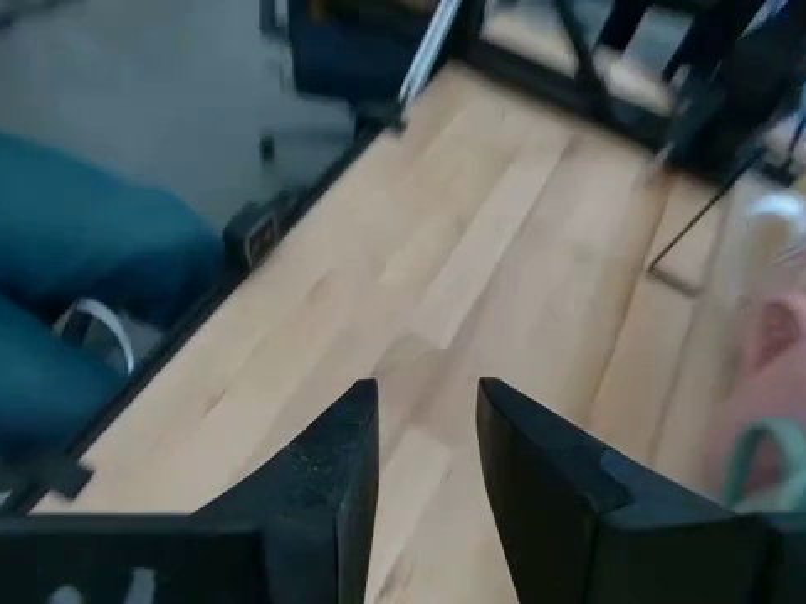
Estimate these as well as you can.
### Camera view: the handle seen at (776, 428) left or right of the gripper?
right

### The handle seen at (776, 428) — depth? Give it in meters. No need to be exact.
0.25

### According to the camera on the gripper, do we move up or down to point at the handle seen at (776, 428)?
down

